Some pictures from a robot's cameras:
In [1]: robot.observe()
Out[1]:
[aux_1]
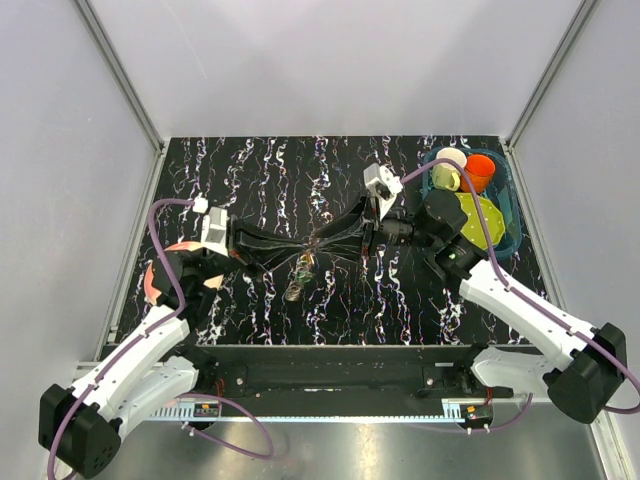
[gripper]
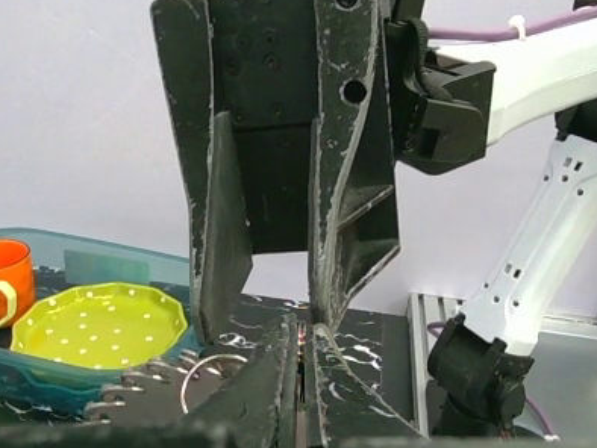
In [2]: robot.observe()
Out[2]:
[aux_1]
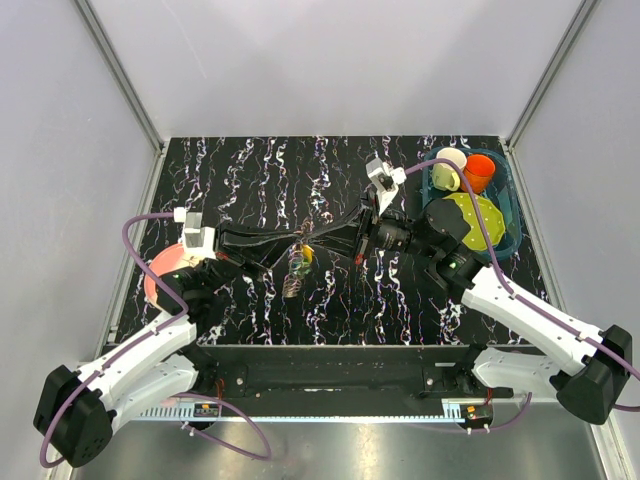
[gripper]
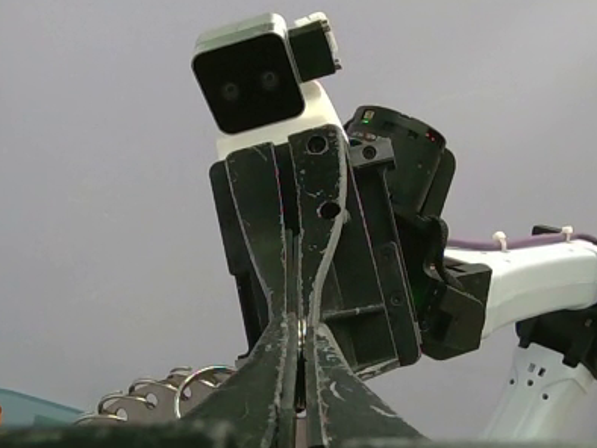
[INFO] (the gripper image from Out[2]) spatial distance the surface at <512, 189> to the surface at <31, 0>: 0.725 metres
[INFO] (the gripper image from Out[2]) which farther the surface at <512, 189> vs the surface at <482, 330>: The surface at <512, 189>
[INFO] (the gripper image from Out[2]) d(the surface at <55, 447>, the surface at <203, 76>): 0.243 metres
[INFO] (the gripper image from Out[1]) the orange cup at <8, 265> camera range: 0.734 metres
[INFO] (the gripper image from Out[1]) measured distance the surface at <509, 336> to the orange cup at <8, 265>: 0.591 metres
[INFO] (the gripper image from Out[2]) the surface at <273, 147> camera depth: 0.248 metres
